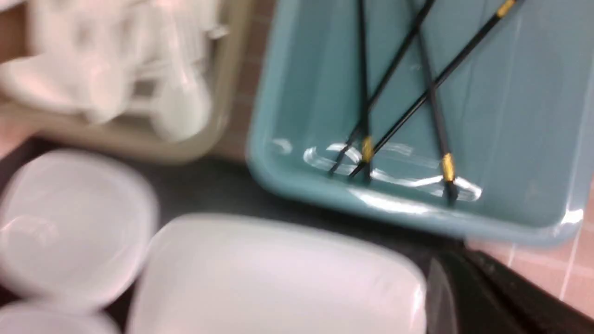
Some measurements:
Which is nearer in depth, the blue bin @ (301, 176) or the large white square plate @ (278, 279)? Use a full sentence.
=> The nearer to the camera, of the blue bin @ (301, 176) and the large white square plate @ (278, 279), is the blue bin.
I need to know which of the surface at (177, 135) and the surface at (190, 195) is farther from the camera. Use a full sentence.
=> Of the surface at (177, 135) and the surface at (190, 195), the camera is farther from the surface at (190, 195).
